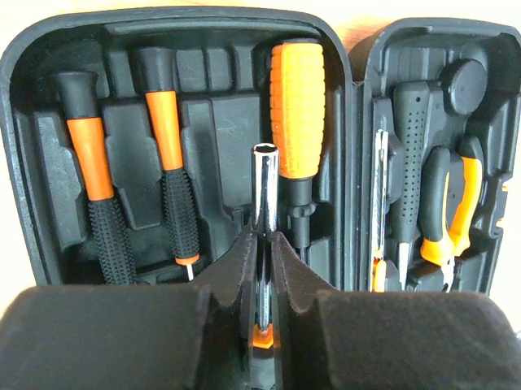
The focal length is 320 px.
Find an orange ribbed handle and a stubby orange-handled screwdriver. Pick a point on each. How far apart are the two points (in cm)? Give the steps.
Orange ribbed handle: pixel (297, 88), depth: about 14.3 cm
Stubby orange-handled screwdriver: pixel (156, 60), depth: about 12.1 cm
Difference across the image: about 5.6 cm
Depth difference = 14.3 - 12.1 = 2.2 cm
Total distance = sqrt(difference across the image^2 + depth difference^2) = sqrt(5.6^2 + 2.2^2) = 6.0 cm
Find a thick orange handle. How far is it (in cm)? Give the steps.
Location: (87, 134)
Opposite edges: (83, 118), (98, 200)
Apparent size = sqrt((98 - 83)^2 + (200 - 118)^2) = 83 px
True size: about 3.2 cm
Depth = focal length * true size / apparent size = 320 * 3.2 / 83 = 12.3 cm
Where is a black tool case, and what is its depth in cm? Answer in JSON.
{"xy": [223, 45], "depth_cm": 14.4}
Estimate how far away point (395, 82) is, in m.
0.199
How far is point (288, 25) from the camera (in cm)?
13.5
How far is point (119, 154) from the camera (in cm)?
12.5
